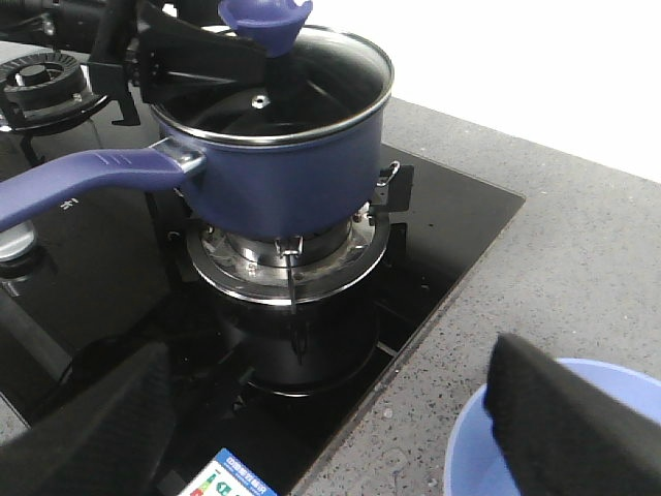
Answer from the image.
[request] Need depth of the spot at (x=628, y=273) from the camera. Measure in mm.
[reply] 418 mm
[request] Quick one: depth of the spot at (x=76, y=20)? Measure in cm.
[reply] 31.3 cm
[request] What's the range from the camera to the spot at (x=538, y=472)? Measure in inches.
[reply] 3.7 in
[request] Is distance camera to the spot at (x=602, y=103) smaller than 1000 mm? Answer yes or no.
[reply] yes
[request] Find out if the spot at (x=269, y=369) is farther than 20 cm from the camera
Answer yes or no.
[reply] yes
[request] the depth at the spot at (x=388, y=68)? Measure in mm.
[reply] 356 mm
